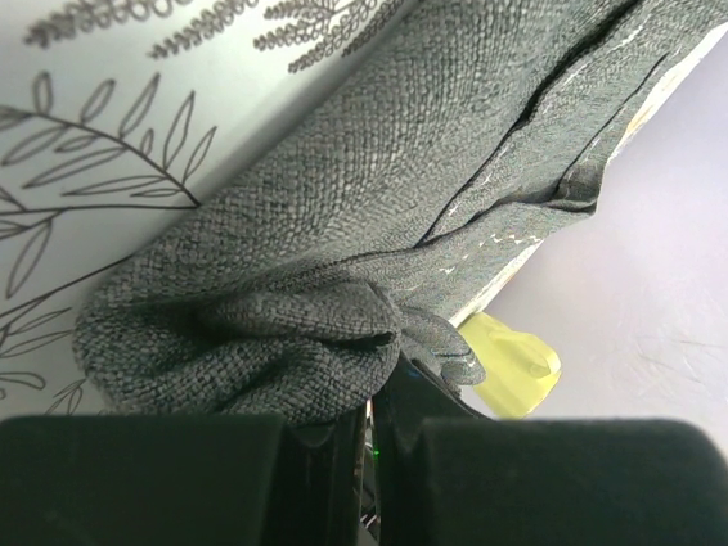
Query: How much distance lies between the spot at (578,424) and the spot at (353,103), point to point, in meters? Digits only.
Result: 0.055
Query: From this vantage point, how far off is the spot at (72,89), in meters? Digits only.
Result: 0.044
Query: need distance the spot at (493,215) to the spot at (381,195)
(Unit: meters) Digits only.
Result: 0.102
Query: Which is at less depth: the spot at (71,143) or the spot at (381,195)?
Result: spot at (71,143)
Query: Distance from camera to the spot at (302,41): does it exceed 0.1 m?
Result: No
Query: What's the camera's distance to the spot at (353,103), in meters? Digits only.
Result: 0.073
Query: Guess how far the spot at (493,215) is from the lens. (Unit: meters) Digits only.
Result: 0.185
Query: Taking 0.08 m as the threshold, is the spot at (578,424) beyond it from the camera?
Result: No
